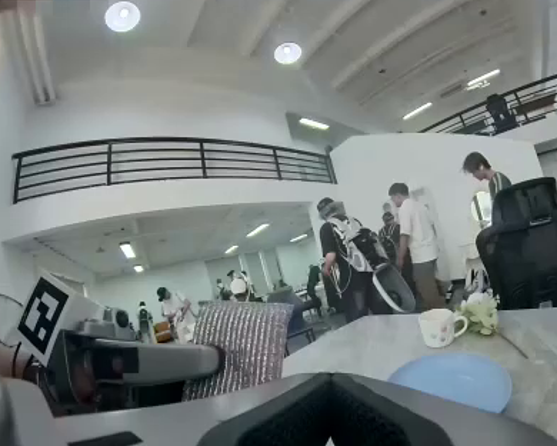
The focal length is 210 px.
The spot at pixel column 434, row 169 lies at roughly 3.14m from the camera.
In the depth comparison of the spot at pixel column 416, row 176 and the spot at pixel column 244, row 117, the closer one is the spot at pixel column 416, row 176.
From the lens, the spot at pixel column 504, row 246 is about 0.57m away.
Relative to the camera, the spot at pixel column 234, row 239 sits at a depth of 5.10m.
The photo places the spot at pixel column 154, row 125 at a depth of 3.62m.
